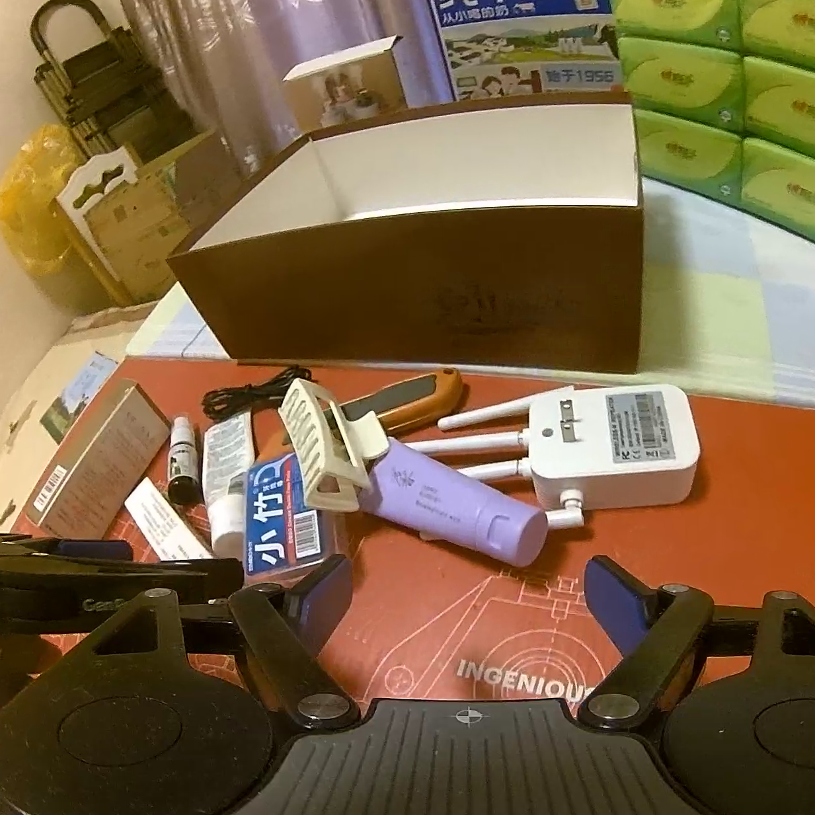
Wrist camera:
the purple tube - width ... 0.03 meters
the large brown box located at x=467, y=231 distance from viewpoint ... 0.24 meters
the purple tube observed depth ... 0.25 meters
